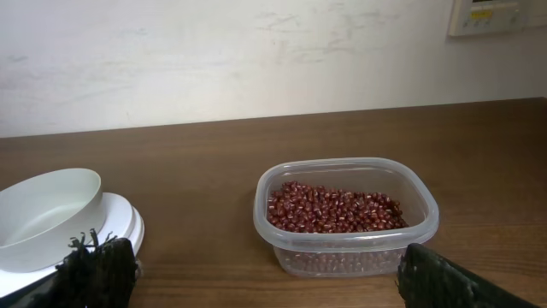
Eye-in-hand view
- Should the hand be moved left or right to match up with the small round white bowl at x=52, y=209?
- left
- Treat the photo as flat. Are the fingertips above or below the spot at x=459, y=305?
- above
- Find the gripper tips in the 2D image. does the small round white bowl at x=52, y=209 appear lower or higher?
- higher
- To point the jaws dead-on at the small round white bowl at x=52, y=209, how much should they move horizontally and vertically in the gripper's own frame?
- 261 mm to the left, then 125 mm down
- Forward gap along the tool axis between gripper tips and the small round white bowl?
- approximately 196 mm
